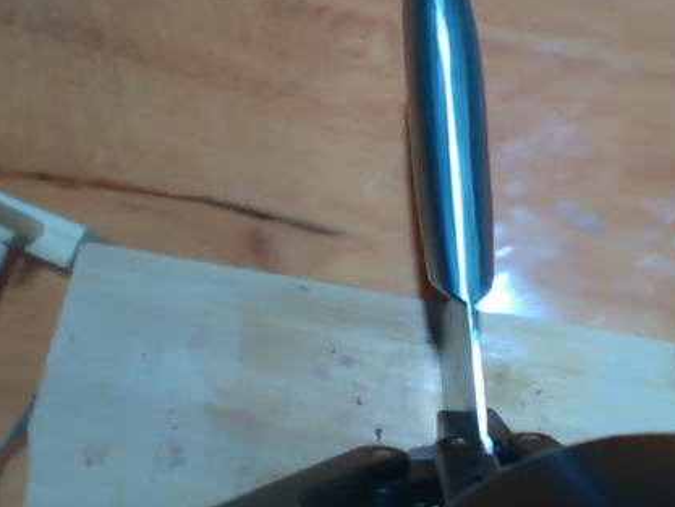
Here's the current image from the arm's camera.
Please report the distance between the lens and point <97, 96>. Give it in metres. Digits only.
0.346
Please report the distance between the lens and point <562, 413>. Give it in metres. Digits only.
0.258
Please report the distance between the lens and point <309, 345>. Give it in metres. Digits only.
0.281
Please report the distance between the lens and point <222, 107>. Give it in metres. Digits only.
0.333
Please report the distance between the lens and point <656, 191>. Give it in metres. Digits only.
0.289
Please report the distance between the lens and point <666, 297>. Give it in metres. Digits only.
0.278
